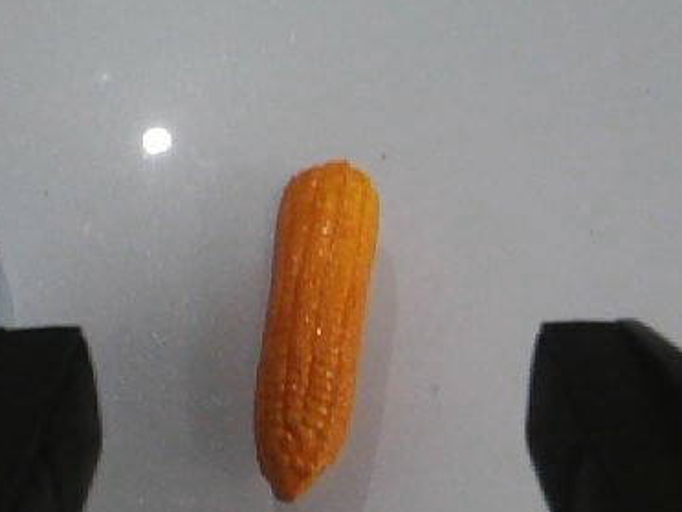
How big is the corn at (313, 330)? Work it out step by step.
Actual span ≈ 13.5 cm
Opposite edges: (291, 499), (336, 163)
Apparent span = sqrt((336 - 291)^2 + (499 - 163)^2) = 339 px
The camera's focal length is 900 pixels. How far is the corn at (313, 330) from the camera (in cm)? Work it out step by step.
Distance = focal length * actual span / apparent span = 900 * 13.5 / 339 = 35.8 cm
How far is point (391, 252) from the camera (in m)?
0.411
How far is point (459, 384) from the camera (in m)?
0.381
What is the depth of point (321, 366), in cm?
34.7
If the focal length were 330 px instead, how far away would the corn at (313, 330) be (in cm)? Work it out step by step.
Distance = focal length * actual span / apparent span = 330 * 13.5 / 339 = 13.1 cm
